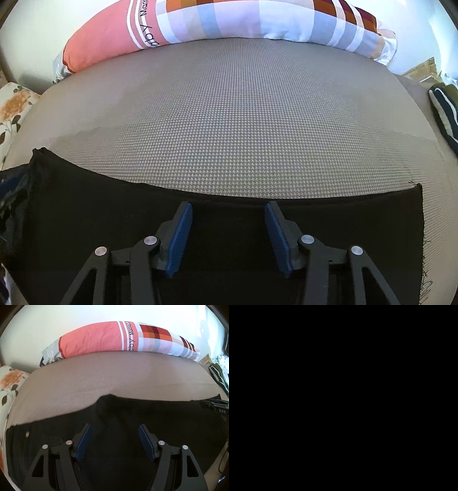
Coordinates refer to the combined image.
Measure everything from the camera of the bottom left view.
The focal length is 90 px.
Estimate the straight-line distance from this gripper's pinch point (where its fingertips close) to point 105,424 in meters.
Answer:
0.019

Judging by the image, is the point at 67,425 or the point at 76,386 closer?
the point at 67,425

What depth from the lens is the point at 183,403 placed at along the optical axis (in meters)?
0.166

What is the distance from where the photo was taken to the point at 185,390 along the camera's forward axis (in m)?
0.215

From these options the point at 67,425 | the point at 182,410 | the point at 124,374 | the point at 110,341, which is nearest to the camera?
the point at 67,425

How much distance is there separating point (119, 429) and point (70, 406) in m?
0.126

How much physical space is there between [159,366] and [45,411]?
0.409m

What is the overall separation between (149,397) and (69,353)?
1.290ft

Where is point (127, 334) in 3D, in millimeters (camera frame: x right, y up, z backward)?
(52, 286, -293)

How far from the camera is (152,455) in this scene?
62mm

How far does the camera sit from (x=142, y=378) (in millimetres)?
243

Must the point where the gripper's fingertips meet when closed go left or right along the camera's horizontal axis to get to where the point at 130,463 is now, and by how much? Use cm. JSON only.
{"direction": "right", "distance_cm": 2.4}

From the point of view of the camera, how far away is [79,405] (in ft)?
0.620

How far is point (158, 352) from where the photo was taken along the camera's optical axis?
0.367m

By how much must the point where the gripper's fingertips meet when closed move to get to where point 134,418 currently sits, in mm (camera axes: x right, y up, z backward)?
(35, 5, -17)

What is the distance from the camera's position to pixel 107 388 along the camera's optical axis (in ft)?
0.714

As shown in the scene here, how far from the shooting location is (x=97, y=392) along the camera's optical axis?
21.1 cm

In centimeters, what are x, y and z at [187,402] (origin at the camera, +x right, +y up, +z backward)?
(18.7, -0.2, -16.8)

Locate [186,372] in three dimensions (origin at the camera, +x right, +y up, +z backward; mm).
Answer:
(319, 129, -282)

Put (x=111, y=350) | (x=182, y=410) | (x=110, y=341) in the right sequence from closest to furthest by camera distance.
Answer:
(x=182, y=410), (x=110, y=341), (x=111, y=350)

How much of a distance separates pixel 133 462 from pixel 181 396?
0.714ft

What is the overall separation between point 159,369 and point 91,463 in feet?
1.093

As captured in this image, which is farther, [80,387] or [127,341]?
[127,341]

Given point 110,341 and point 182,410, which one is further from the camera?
point 110,341

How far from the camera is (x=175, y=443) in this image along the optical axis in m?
0.120

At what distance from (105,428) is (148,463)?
3.63 inches

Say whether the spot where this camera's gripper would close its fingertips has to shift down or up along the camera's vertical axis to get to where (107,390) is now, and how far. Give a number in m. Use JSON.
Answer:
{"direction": "up", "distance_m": 0.062}
